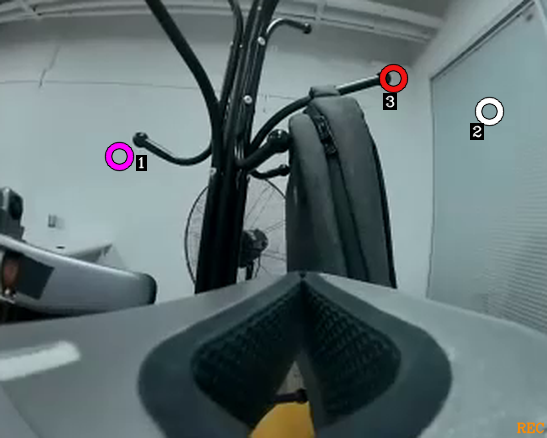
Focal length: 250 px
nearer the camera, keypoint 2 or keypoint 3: keypoint 2
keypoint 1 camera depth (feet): 6.0
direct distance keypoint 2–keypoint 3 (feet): 3.3
